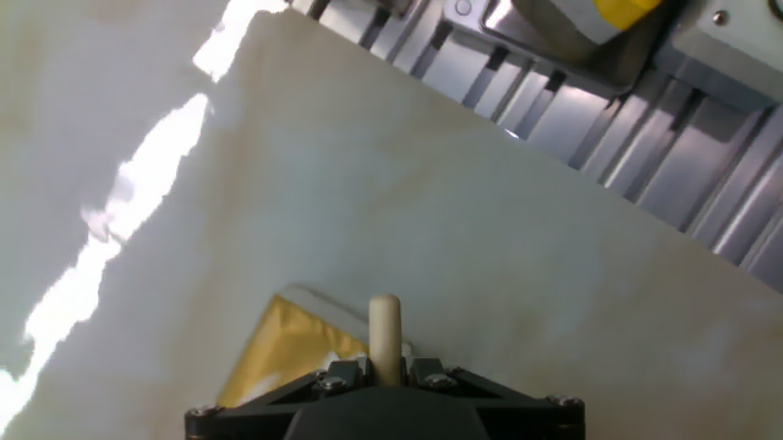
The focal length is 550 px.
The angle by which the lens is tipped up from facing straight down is 5 deg.
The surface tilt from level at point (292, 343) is 5 deg.
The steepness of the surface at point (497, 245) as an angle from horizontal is 0 deg.
